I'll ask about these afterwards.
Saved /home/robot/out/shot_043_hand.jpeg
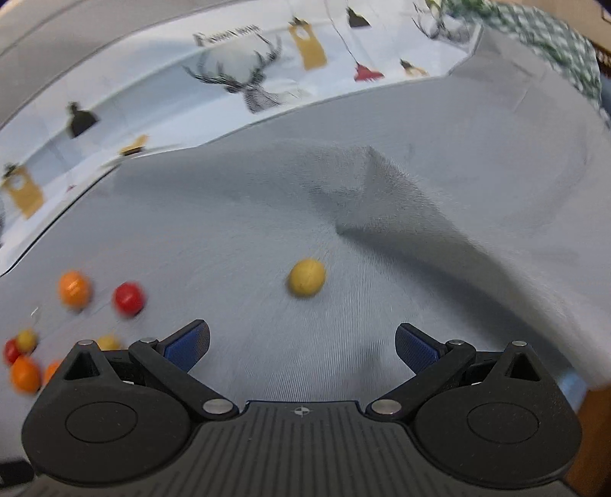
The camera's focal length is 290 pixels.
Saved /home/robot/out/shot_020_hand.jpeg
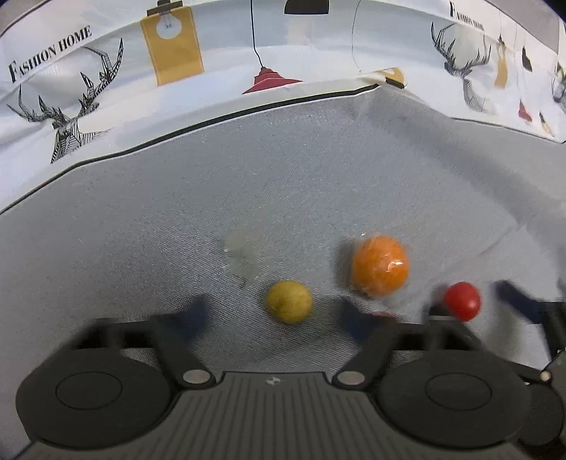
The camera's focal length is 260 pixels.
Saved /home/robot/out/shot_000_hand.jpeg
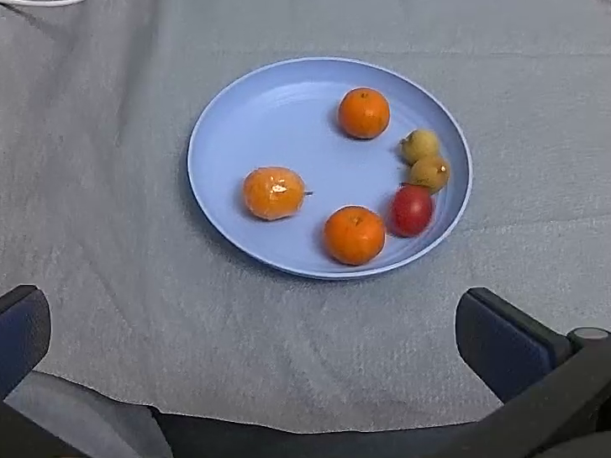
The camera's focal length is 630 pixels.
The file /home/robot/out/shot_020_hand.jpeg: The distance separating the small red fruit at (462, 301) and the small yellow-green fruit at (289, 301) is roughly 12.3 centimeters.
